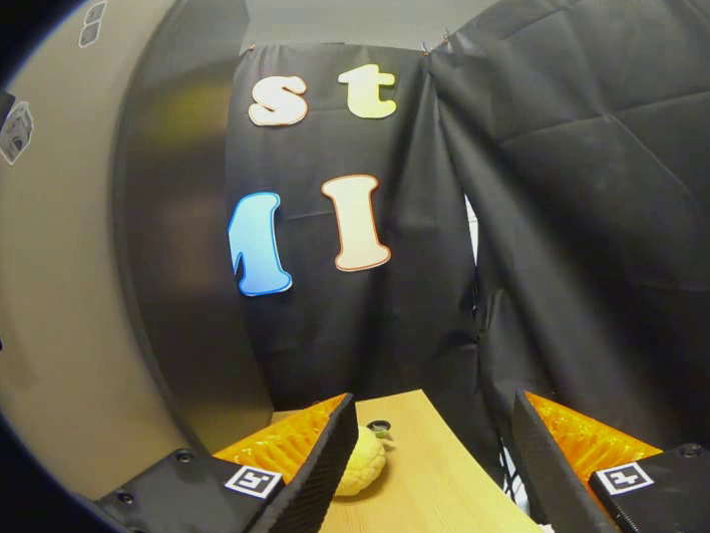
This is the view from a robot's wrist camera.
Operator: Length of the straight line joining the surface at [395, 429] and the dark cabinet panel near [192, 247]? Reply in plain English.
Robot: 0.599 meters
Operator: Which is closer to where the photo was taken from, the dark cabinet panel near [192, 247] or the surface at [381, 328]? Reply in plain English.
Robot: That would be the dark cabinet panel near [192, 247].
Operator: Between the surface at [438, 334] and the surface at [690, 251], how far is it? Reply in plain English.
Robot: 0.750 meters
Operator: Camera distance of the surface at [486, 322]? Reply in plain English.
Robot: It's 0.875 meters away.
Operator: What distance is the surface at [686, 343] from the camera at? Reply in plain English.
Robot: The surface at [686, 343] sits about 0.296 meters away.
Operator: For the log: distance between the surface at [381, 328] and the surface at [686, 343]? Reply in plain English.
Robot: About 0.817 meters.
